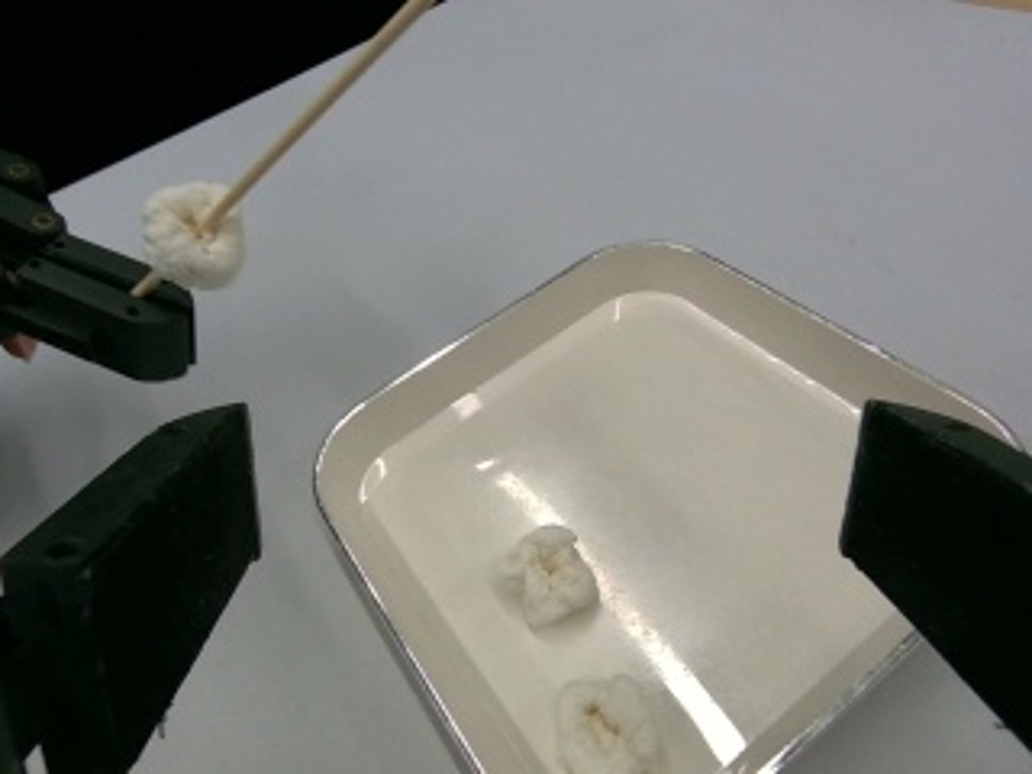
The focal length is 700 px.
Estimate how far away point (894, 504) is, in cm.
8.4
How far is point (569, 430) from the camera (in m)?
0.222
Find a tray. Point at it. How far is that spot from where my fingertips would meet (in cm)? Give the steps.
Where the fingertips would meet: pixel (541, 427), depth ≈ 11.2 cm
Tray: pixel (636, 414), depth ≈ 22.0 cm
Forward = object depth - fingertip depth = 22.0 - 11.2 = 10.8 cm
Right of the fingertips ≈ 3.9 cm
Down from the fingertips ≈ 0.2 cm
Straight-line distance = sqrt(forward^2 + right^2 + down^2) = sqrt(10.8^2 + 3.9^2 + 0.2^2) = 11.5 cm
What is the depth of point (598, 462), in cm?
21.1
